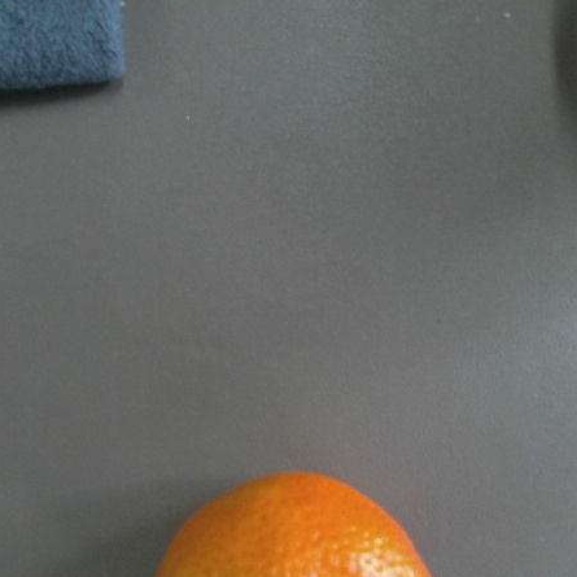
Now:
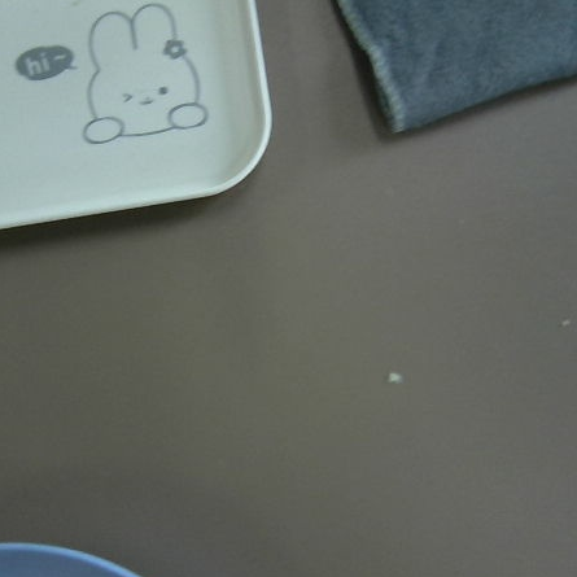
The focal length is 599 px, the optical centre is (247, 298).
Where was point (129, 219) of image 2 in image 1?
out of view
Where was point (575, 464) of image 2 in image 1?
out of view
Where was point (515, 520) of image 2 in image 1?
out of view
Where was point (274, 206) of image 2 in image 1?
out of view
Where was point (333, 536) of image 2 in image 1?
out of view
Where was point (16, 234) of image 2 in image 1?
out of view
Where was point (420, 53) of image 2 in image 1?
out of view
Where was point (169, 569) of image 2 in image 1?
out of view
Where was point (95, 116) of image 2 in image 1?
out of view
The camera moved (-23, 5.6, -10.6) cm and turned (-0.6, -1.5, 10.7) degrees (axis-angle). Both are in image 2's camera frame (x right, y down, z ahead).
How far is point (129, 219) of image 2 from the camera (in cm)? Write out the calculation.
Match in image 1: out of view, so can't triangulate
Depth by eye: about 29.2 cm
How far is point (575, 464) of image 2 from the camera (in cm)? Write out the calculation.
Match in image 1: out of view, so can't triangulate
Depth by eye: about 28.2 cm
